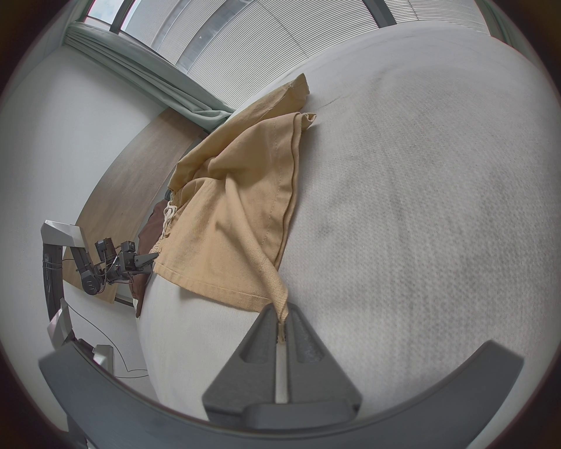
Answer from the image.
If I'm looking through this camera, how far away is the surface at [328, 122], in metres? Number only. 0.123
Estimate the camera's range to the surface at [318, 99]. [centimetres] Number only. 16.0
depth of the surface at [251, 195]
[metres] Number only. 0.134
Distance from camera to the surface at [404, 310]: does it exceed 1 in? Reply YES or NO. YES
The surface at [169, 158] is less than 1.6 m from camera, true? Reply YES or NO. YES
